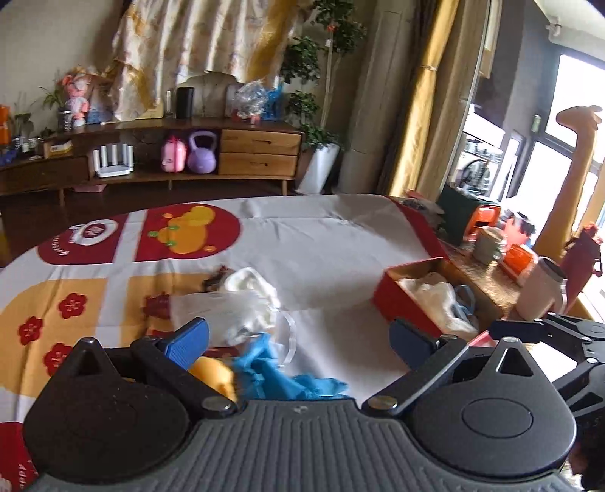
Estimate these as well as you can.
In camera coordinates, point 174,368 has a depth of 71 mm.
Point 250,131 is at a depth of 1497 mm.
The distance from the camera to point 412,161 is 1636 mm.
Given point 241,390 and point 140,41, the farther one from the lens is point 140,41.
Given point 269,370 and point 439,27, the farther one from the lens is point 439,27.
